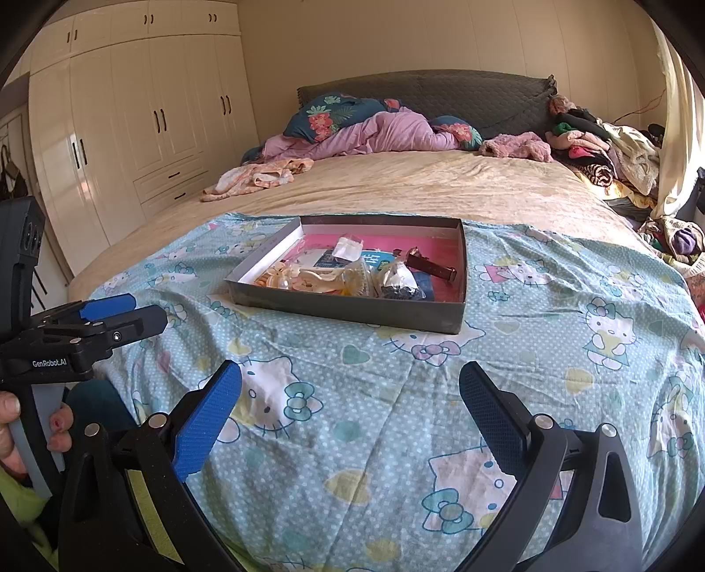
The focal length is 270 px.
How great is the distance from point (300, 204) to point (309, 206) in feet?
0.144

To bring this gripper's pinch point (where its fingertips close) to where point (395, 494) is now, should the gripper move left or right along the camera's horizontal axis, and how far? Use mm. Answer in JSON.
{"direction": "right", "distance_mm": 31}

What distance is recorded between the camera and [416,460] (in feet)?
0.551

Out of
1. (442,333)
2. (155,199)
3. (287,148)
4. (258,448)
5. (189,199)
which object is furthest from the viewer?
(155,199)

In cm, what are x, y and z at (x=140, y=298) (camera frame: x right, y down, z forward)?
(-39.7, 1.9, 39.9)

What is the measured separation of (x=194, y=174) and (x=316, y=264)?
7.845 feet

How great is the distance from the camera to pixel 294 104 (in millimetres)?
2224

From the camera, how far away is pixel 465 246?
0.336 meters

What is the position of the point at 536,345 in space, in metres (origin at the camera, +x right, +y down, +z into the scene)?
(0.188, 0.057, 0.221)

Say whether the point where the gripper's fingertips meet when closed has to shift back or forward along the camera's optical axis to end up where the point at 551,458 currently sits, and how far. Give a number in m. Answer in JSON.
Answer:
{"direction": "back", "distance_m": 0.084}

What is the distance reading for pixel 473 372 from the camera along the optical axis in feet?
0.327

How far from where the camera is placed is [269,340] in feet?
0.949

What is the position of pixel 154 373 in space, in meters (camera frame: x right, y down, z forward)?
(-0.241, 0.104, 0.259)

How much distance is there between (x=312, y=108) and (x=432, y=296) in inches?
58.38

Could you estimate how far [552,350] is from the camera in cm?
20.9

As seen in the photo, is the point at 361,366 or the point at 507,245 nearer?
the point at 361,366

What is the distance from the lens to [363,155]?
140.6 cm

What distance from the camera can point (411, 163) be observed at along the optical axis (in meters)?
1.041

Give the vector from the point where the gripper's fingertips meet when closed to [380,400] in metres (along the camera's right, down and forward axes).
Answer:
(0.025, 0.060, 0.089)

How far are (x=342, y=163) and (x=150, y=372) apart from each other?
4.112 ft

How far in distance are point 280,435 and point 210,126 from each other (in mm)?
2818

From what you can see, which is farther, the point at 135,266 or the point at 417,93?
the point at 417,93

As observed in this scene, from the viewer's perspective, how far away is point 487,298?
11.70 inches

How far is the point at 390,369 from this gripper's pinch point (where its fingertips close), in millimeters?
121

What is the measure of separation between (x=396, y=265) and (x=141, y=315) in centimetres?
24.5

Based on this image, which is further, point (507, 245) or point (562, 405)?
point (507, 245)

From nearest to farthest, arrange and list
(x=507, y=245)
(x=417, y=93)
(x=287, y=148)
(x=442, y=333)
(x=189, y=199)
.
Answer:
(x=442, y=333) < (x=507, y=245) < (x=189, y=199) < (x=287, y=148) < (x=417, y=93)
